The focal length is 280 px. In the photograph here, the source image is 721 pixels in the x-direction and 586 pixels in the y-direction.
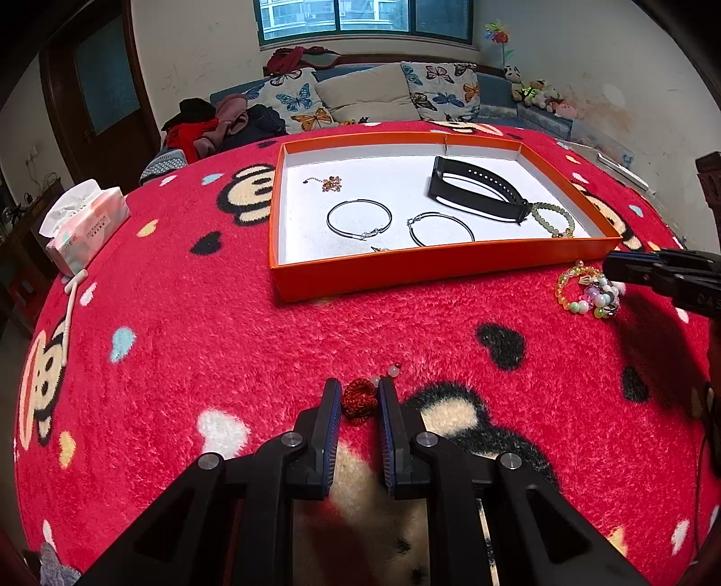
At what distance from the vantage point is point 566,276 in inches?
6.77

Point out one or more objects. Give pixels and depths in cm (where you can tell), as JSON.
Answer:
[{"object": "black wristband", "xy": [478, 189]}, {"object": "orange tray", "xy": [406, 269], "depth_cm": 15.4}, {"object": "white stick", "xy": [68, 315]}, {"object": "small brooch", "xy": [331, 182], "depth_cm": 23.6}, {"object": "green bead bracelet", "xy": [553, 218]}, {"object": "tissue pack", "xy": [81, 225]}]

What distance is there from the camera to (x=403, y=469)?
2.71 inches

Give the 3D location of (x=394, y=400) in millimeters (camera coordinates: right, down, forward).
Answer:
(13, 33, 102)

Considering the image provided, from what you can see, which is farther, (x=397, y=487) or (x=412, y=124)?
(x=412, y=124)

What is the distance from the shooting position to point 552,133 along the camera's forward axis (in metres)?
1.299

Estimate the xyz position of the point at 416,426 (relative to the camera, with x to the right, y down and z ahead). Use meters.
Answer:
(0.019, 0.039, 0.088)

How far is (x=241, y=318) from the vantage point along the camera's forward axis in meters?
0.157

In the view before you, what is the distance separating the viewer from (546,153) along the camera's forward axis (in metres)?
0.329

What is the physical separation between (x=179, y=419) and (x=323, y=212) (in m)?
0.180

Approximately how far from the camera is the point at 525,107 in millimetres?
1418

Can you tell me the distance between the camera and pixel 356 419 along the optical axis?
0.396 ft

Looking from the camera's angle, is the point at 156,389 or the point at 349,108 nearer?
the point at 156,389

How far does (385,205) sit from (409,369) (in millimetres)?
140

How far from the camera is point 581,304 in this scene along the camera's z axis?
0.497ft

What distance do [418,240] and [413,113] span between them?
5.612 ft

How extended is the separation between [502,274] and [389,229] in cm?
8.8

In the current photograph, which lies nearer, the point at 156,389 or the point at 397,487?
the point at 397,487
